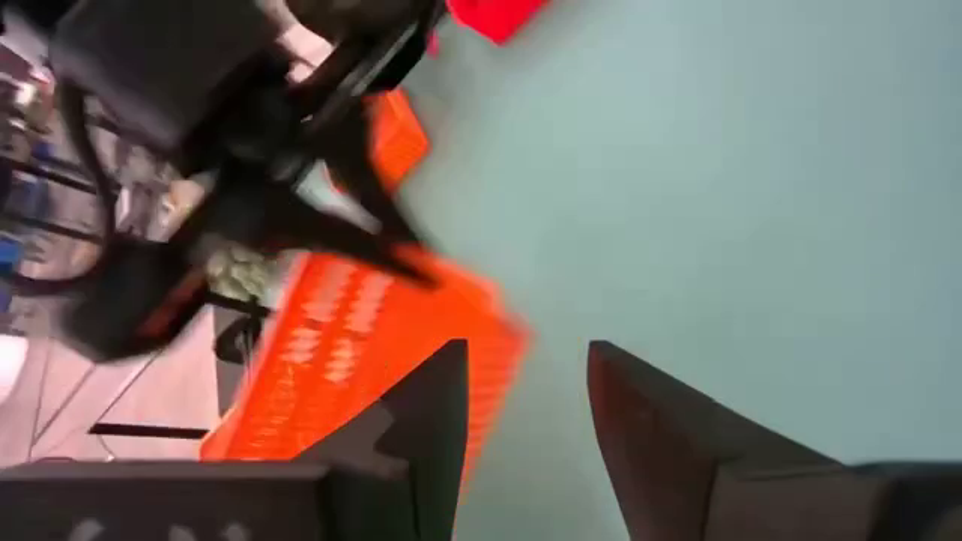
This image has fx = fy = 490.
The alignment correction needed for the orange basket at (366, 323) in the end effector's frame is 0.07 m to the left and 0.05 m down.
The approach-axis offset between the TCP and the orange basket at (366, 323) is 0.11 m.
